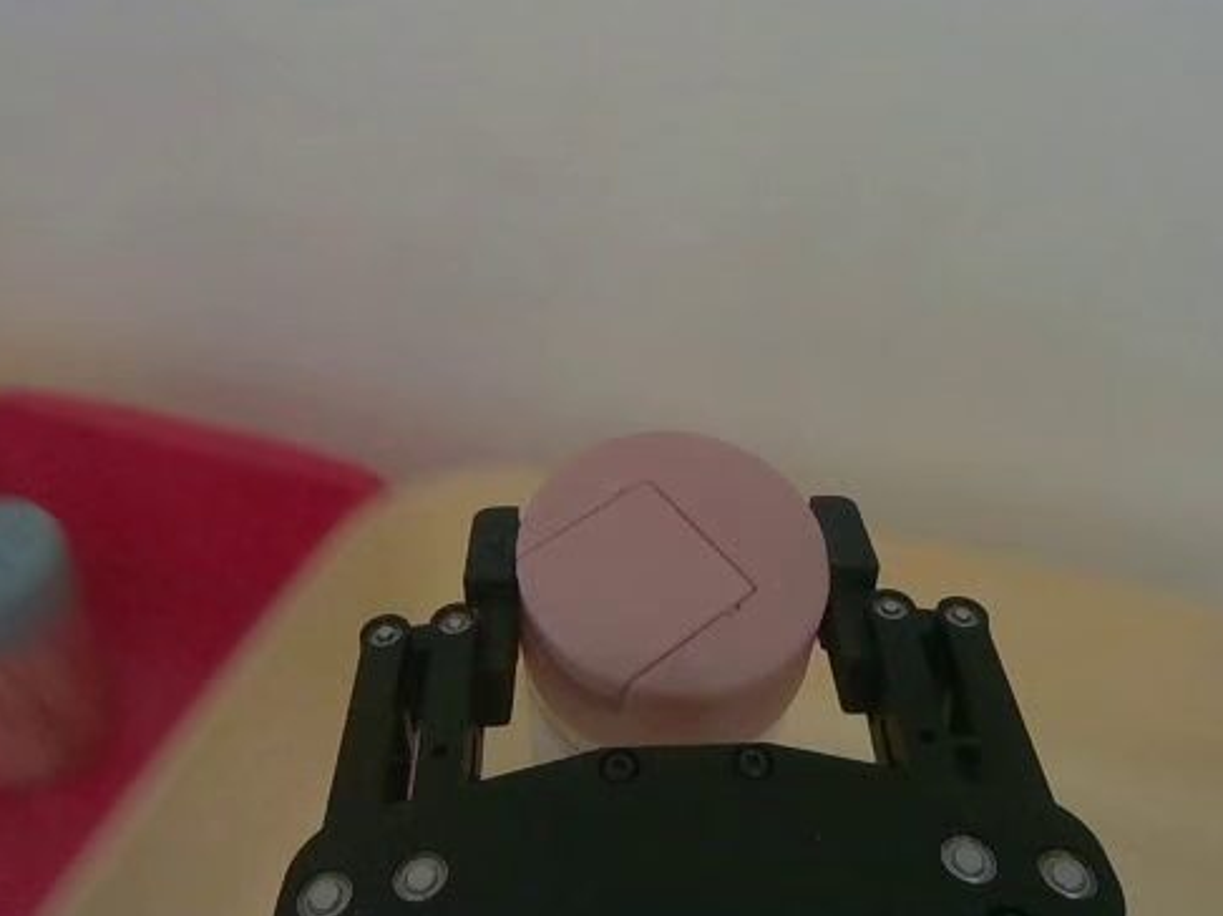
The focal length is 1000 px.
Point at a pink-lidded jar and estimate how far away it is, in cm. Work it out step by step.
Location: (663, 615)
Opposite edges: (520, 593), (829, 583)
Apparent size = √((829 - 520)² + (593 - 583)²) = 309 px
Real size ≈ 4.6 cm
Distance from the camera = focal length · real size / apparent size = 1000 · 4.6 / 309 = 14.9 cm
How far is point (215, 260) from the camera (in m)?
0.426
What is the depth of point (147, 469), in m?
0.385
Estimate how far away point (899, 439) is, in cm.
37.4
